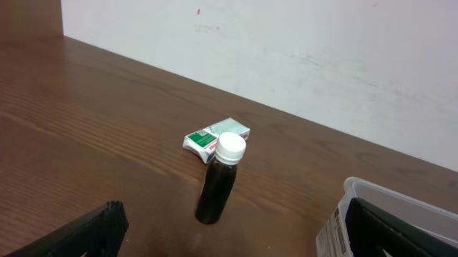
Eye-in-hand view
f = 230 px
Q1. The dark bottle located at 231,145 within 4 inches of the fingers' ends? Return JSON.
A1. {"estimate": false}

